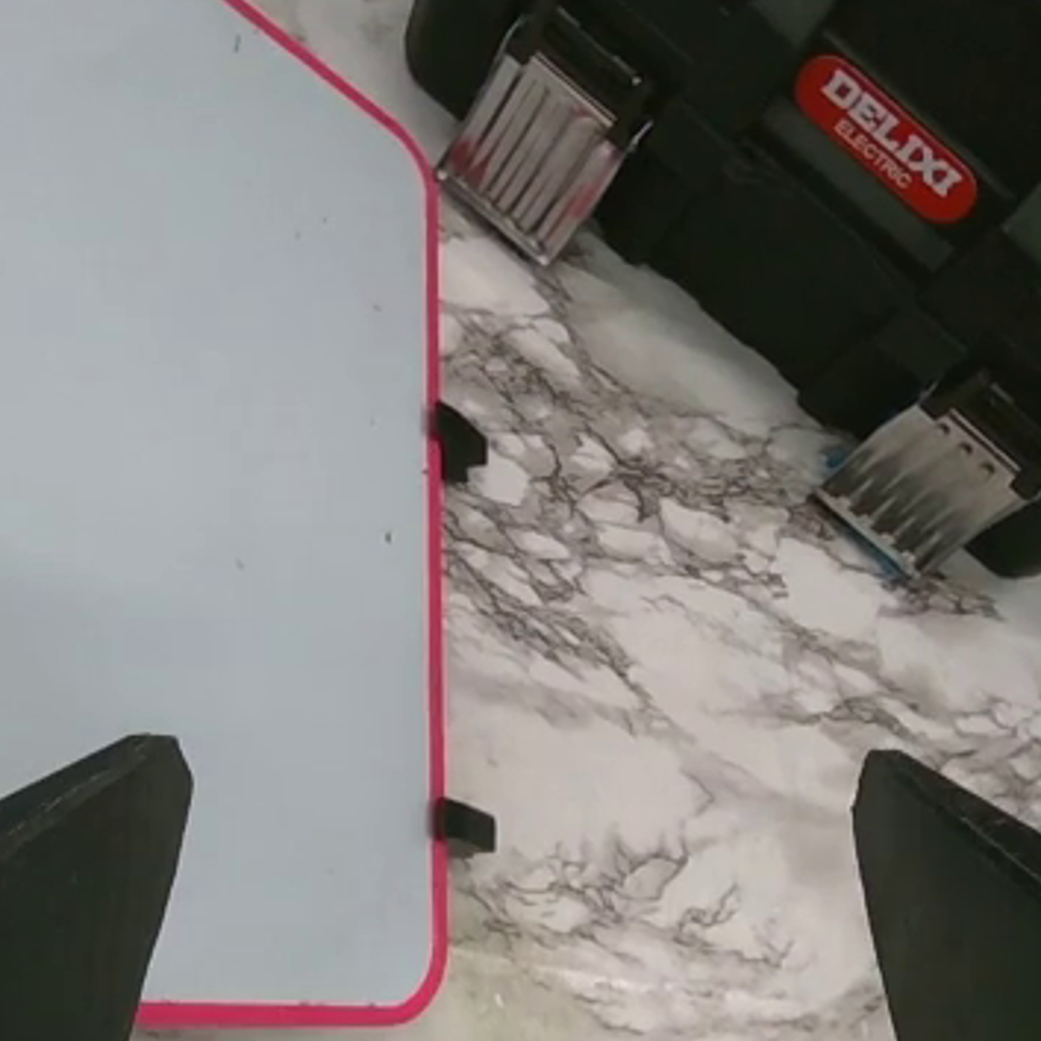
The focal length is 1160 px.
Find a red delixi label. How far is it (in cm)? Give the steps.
Location: (889, 142)
Edges: (803, 66), (968, 213)
Apparent size = sqrt((968 - 803)^2 + (213 - 66)^2) = 221 px
True size ≈ 8.0 cm
Depth = focal length * true size / apparent size = 1160 * 8.0 / 221 = 42.0 cm
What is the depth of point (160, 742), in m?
0.140
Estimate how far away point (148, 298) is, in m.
0.345
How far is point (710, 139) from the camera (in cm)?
43.1
